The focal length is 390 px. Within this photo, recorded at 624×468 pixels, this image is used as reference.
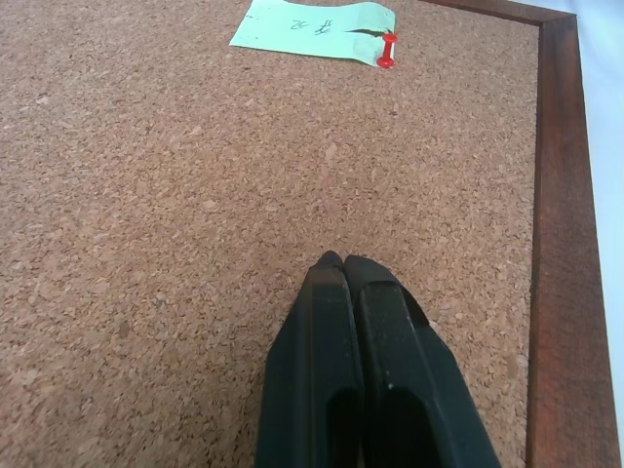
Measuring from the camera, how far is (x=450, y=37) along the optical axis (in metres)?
0.192

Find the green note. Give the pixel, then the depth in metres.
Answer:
(312,28), 0.188 metres

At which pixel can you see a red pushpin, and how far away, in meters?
(388, 51), 0.177 meters

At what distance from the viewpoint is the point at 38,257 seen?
0.104m

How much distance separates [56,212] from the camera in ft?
0.372

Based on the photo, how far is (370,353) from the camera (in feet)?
0.206

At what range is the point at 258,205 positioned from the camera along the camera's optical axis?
0.120 m

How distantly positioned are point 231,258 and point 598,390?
0.097 metres

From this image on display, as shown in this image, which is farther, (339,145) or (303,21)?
(303,21)

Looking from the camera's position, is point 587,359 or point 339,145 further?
point 339,145

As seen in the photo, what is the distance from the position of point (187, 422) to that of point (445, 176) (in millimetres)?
106

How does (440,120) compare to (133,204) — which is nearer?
(133,204)

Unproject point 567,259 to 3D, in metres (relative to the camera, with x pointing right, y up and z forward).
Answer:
(0.075, -0.007, 0.114)

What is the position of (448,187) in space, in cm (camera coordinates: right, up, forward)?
(4.5, 1.6, 12.9)

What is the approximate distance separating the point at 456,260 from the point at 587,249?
0.042 meters

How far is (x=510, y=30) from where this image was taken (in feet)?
0.655

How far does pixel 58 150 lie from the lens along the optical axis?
0.128m

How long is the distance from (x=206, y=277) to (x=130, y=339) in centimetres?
2.4

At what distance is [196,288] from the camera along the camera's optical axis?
0.102m
